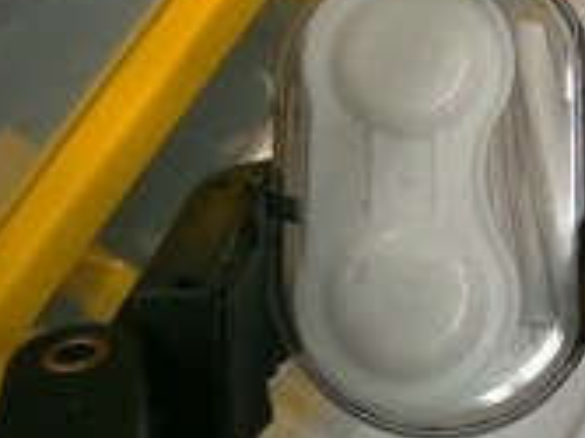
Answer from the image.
1. Based on this photo, what's the distance between point (x=176, y=261) and point (x=43, y=366), in m?
0.017 m
2. How far from the camera would you say point (x=345, y=306) is?
(a) 0.077 m (b) 0.031 m (c) 0.049 m (d) 0.020 m
(a) 0.077 m
3. From the camera, how far is point (x=211, y=436)?
(a) 0.053 m (b) 0.077 m
(b) 0.077 m
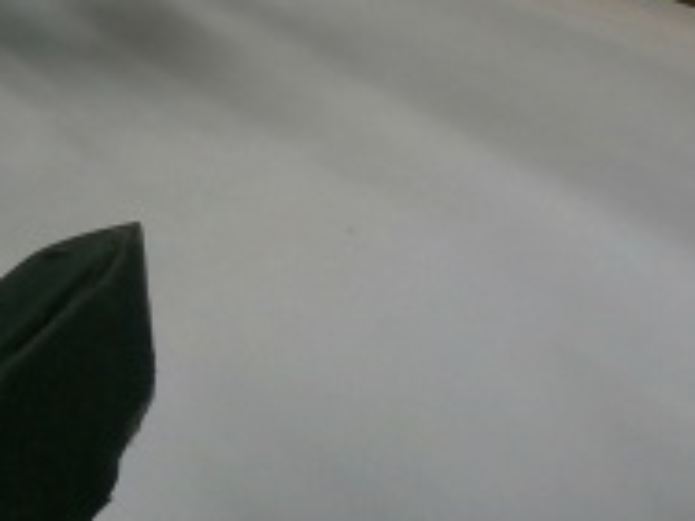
4. Based on this photo, what's the distance between point (x=138, y=301) and point (x=271, y=327)?
(a) 0.922 m (b) 0.244 m (c) 0.474 m (d) 0.125 m
(d) 0.125 m
5. How far from the camera would you say point (x=271, y=327) is?
(a) 0.381 m (b) 0.214 m (c) 0.679 m
(b) 0.214 m
6. From the camera, how far is point (x=253, y=460)?
(a) 0.093 m (b) 0.378 m (c) 0.046 m (d) 0.187 m
(d) 0.187 m
